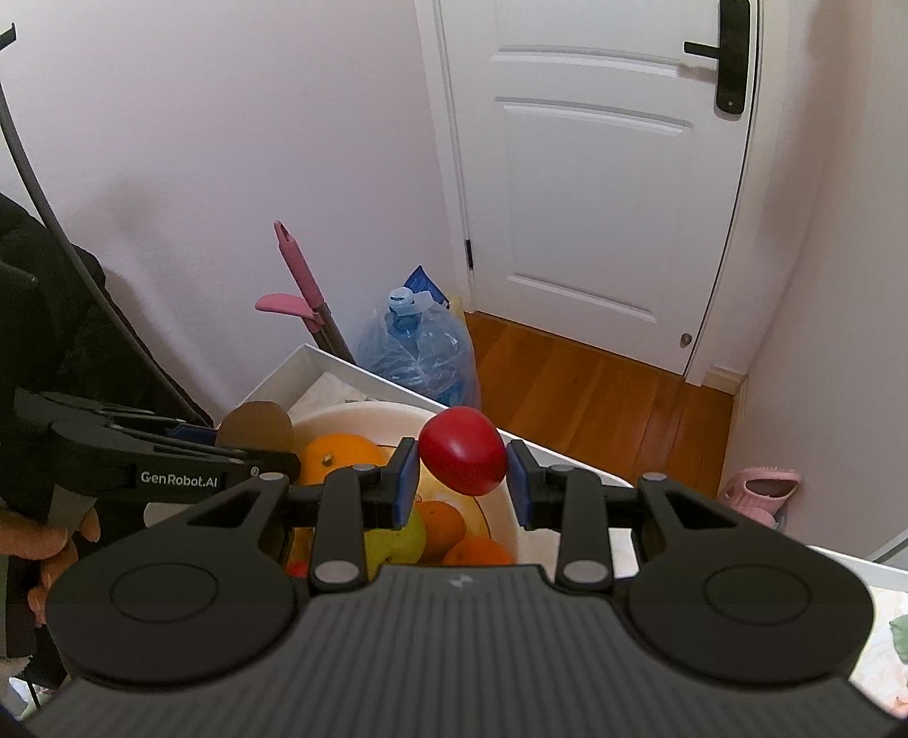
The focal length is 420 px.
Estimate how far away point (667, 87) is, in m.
0.709
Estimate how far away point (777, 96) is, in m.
0.562
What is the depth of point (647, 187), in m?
0.906
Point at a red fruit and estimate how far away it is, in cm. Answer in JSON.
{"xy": [461, 449], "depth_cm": 13.2}
